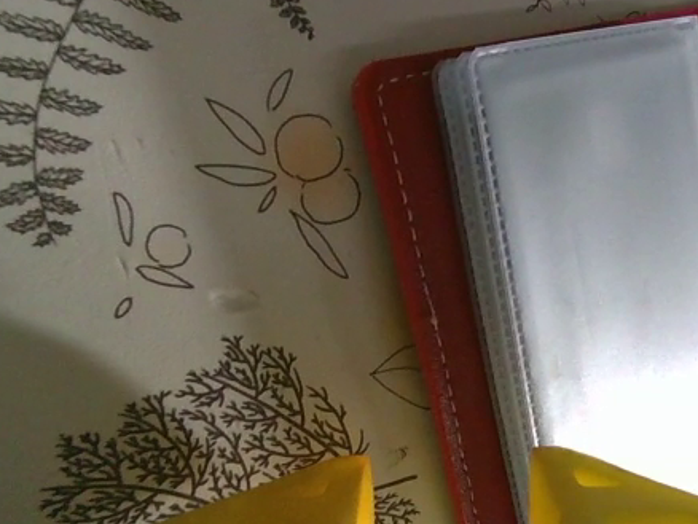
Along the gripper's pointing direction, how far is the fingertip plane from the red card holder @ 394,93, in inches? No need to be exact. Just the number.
1
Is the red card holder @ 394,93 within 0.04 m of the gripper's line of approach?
no
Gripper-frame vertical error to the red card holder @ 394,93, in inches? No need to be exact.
up: 2
